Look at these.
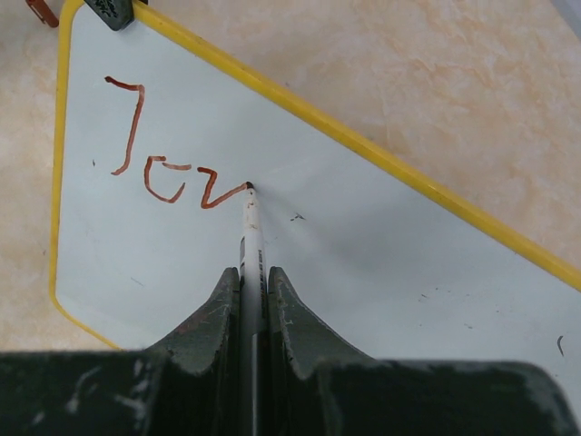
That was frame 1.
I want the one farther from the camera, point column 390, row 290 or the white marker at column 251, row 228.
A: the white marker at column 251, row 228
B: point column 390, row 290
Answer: B: point column 390, row 290
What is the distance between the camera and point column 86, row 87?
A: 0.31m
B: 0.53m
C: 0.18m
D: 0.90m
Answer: C: 0.18m
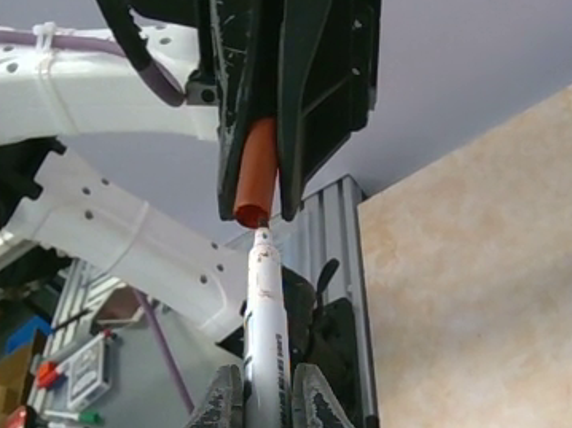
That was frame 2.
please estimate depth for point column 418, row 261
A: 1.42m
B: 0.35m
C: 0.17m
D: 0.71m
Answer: D: 0.71m
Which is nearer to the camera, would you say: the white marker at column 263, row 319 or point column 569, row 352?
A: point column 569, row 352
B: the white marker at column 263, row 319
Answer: B: the white marker at column 263, row 319
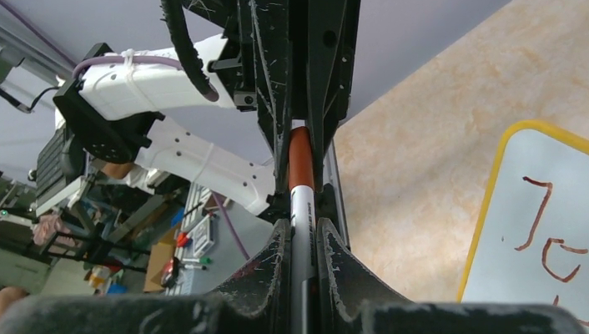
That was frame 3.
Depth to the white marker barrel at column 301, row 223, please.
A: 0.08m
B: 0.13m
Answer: B: 0.13m
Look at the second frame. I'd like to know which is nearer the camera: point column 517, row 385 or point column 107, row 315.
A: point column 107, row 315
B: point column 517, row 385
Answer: B: point column 517, row 385
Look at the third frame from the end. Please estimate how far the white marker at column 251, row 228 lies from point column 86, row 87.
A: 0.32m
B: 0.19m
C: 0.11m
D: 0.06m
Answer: C: 0.11m
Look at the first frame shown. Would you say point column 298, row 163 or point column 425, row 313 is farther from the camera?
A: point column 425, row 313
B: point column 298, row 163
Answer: A: point column 425, row 313
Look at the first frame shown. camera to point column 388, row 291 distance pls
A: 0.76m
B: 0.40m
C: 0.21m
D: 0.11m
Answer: C: 0.21m
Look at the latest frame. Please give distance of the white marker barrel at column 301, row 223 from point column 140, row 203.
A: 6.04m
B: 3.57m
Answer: B: 3.57m
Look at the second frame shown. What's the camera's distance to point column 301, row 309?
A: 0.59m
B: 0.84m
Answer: A: 0.59m
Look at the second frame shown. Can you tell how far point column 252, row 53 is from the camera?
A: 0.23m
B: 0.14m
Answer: A: 0.23m
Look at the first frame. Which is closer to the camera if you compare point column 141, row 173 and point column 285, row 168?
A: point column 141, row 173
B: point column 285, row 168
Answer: B: point column 285, row 168
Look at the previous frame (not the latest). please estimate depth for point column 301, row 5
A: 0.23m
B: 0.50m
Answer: A: 0.23m
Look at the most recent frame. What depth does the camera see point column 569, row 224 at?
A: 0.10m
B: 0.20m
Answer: B: 0.20m
